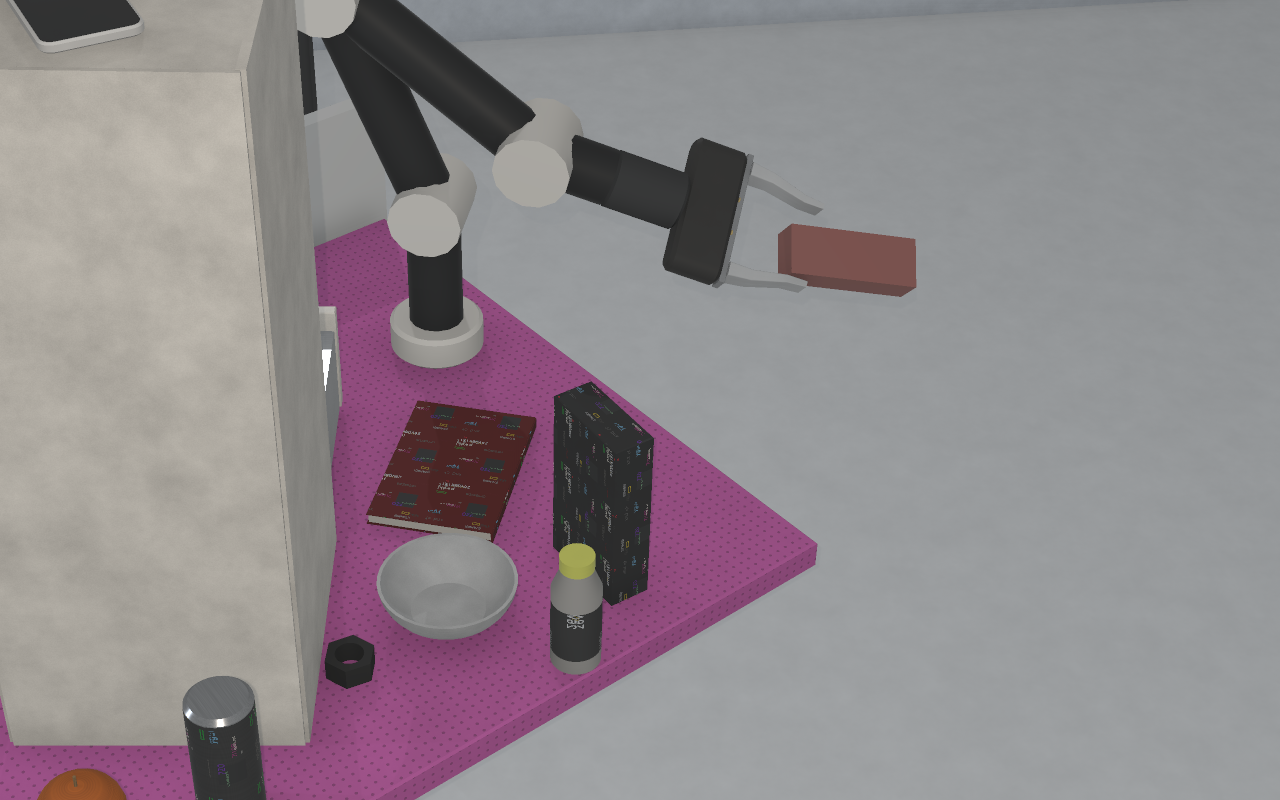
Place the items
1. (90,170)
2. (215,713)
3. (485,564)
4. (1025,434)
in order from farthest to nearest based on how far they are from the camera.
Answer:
1. (1025,434)
2. (485,564)
3. (215,713)
4. (90,170)

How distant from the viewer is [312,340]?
171.1cm

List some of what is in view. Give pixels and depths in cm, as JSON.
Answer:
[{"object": "nut", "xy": [352, 670], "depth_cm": 175.5}, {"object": "bottle", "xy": [576, 611], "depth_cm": 174.1}]

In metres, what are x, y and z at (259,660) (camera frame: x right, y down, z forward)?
(-0.298, 0.204, 1.653)

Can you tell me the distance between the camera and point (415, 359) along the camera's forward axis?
2111 mm

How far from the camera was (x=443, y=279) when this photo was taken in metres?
2.073

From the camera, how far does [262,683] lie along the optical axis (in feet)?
5.474

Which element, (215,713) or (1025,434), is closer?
(215,713)

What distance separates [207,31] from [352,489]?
26.56 inches

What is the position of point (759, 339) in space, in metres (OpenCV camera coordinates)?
(0.214, -0.108, 3.776)

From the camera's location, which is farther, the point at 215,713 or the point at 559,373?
the point at 559,373

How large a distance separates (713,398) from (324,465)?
73.69 inches

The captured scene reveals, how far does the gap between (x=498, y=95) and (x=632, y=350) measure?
1832 mm

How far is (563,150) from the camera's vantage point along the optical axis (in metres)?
1.912

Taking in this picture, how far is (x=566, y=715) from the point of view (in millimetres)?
3036

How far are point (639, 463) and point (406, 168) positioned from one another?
417 mm

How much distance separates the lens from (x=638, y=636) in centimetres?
182.5

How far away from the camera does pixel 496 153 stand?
191.5 centimetres
